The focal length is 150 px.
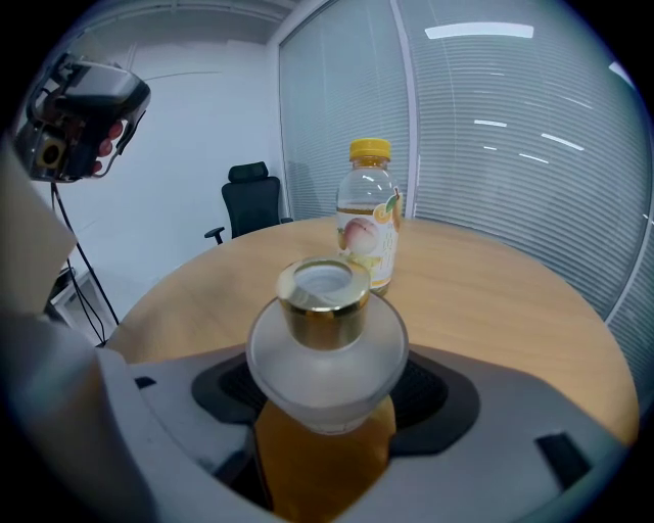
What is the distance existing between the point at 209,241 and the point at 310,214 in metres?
0.971

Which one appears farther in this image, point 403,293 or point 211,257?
point 211,257

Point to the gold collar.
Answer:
[324, 301]

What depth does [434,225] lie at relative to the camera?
0.533 meters

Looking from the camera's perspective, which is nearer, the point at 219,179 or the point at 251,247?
the point at 251,247

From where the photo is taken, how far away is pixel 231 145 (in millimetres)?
1037

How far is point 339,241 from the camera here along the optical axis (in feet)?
0.553

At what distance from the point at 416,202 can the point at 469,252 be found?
418 mm

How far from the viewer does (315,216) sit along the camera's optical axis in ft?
3.866

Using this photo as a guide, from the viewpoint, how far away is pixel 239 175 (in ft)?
3.724

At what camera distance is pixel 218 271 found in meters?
0.267

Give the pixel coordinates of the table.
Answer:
[491,297]

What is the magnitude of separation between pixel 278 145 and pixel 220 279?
140.6 centimetres

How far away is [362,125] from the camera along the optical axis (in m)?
0.630

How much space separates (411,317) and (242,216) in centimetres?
144.3

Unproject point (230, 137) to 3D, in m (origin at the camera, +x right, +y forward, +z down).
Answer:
(-0.865, 1.001, -1.112)

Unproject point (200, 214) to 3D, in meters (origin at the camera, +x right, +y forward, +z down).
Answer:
(-1.120, 1.094, -0.428)

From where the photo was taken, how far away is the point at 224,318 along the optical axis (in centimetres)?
16.0

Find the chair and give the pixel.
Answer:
(250, 205)

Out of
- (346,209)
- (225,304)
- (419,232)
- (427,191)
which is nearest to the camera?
(346,209)

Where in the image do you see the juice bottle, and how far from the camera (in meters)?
[370,218], 0.136 meters
